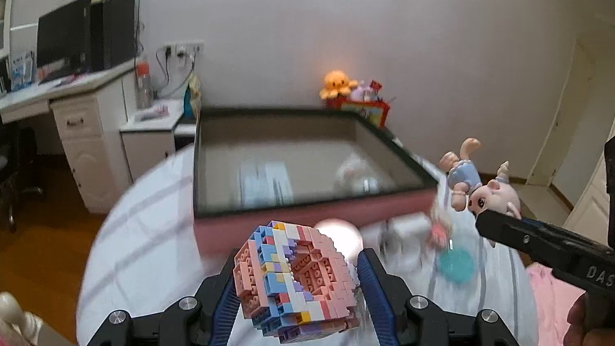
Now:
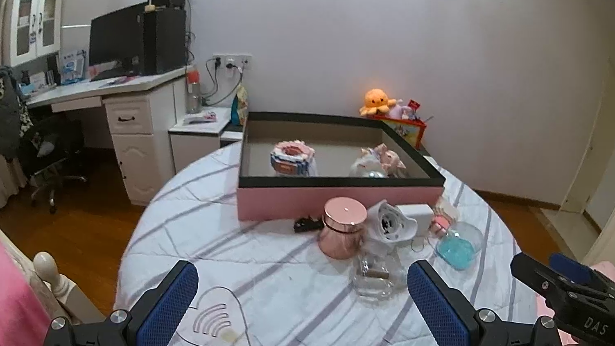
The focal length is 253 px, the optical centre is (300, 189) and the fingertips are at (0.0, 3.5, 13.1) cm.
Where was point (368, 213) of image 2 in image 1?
[363, 239]
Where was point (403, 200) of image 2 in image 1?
[396, 211]
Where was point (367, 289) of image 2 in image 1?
[369, 333]
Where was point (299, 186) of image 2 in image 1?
[271, 209]
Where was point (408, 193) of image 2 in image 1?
[401, 203]
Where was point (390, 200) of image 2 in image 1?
[384, 214]
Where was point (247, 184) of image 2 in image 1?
[205, 214]
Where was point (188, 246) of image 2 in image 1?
[146, 302]
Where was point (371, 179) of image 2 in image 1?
[361, 191]
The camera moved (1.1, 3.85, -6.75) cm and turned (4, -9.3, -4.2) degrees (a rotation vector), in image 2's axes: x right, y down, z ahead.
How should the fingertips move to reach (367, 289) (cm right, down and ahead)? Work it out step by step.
Same point in image 1: (369, 333)
Lens distortion: too large to triangulate
Estimated depth ≈ 22.7 cm
Right of the camera ≈ 6.5 cm
Down from the camera ≈ 9.7 cm
Offset = (right, down, depth) - fingertips = (6.5, 9.7, 22.7) - (0.0, 3.5, 13.1) = (6.5, 6.2, 9.6) cm
Between the fingers? no
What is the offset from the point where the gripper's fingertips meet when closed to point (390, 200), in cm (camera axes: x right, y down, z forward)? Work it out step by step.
Same point in image 1: (384, 214)
Lens distortion: small
Corrected for the turn = (384, 214) rotated by (-4, 9.3, 4.2) degrees = (431, 243)
Disparity in y = 243 - 200 = 43 px
Pixels from centre = 243 - 189 = 54 px
Depth = (focal length · move down - pixels from centre · move ahead) / disparity = (253 · 3.85 - 54 · (-6.75)) / 43 = (974.05 - (-364.5)) / 43 = 1338.55 / 43 = 31.1 cm
Right of the camera ≈ 11.7 cm
Down from the camera ≈ 1.4 cm
Offset = (right, down, depth) - fingertips = (11.7, 1.4, 31.1) - (0.0, 3.5, 13.1) = (11.7, -2.1, 18.0) cm
Between the fingers? no
